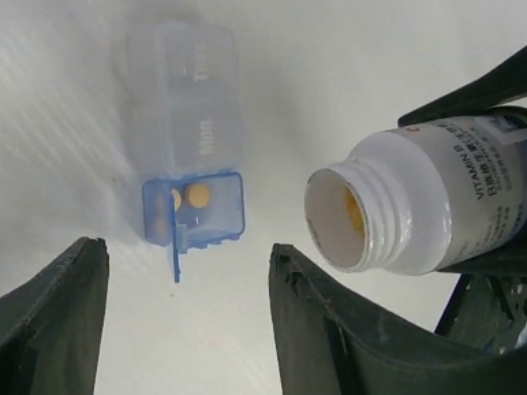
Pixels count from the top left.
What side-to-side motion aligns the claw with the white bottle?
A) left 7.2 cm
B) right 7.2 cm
B
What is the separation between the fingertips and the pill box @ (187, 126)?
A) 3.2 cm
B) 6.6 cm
B
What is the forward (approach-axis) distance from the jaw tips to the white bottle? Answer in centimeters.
1.9 cm
